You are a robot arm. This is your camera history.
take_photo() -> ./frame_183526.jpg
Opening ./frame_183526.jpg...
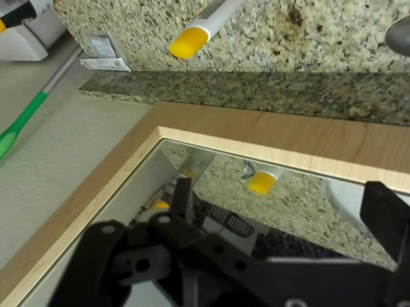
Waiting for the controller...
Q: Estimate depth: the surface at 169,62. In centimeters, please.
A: 57.2cm
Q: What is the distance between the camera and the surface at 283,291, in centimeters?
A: 7.2cm
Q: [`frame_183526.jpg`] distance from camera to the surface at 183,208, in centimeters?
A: 12.6cm
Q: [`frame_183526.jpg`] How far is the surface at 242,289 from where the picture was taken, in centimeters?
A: 7.5cm
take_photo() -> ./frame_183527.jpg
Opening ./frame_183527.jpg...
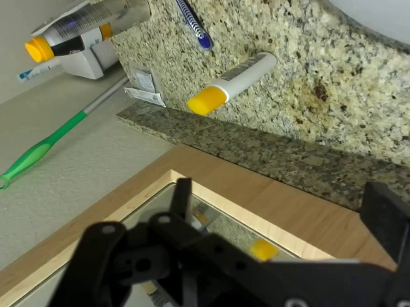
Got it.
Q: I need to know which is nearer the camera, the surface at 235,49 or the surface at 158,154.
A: the surface at 235,49
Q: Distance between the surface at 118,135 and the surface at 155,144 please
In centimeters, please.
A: 14.3cm
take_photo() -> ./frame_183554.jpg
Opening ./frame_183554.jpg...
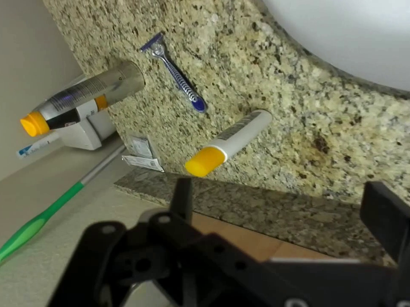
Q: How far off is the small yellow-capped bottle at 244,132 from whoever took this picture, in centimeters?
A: 33.6cm
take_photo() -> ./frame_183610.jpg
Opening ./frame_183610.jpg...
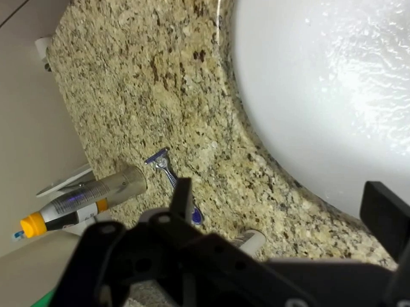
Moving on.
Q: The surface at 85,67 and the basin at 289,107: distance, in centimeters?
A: 42.4cm
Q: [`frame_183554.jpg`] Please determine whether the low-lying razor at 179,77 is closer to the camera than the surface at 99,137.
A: yes
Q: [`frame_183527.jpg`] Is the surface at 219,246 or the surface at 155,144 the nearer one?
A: the surface at 219,246
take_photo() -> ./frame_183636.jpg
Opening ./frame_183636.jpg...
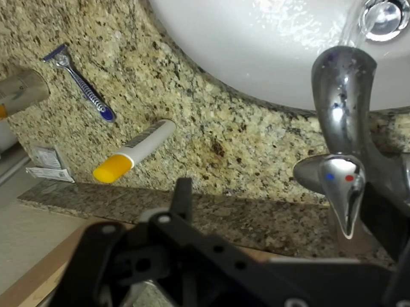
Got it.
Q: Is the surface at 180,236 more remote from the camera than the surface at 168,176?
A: no
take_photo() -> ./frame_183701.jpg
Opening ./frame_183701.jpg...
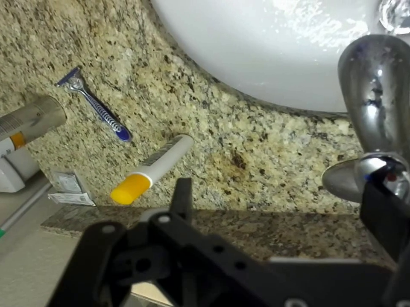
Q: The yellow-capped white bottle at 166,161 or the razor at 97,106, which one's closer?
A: the yellow-capped white bottle
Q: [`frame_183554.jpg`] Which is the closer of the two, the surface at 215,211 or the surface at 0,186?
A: the surface at 215,211
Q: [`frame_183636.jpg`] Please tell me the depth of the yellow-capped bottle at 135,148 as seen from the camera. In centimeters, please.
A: 36.1cm
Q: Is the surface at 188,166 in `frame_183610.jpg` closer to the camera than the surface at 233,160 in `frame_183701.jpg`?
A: no
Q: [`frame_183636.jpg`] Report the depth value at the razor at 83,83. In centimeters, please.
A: 46.2cm
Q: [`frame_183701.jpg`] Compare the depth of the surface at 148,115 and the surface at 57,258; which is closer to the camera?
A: the surface at 148,115
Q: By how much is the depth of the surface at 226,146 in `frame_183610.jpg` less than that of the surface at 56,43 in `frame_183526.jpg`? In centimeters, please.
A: 81.7cm
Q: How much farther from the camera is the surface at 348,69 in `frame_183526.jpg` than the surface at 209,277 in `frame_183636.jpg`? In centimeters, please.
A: 27.5cm
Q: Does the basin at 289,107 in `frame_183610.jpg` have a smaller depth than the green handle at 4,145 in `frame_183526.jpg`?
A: yes
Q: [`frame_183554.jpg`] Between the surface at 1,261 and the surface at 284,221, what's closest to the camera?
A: the surface at 284,221
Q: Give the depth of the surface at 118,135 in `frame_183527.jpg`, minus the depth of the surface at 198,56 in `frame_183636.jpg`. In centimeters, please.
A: 34.8cm
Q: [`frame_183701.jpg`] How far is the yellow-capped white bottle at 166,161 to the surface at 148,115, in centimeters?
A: 9.3cm
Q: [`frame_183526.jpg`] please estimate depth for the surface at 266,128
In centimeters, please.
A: 36.3cm
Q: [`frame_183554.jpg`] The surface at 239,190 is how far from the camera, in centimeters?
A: 47.5cm
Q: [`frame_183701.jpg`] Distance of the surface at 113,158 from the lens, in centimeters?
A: 52.7cm
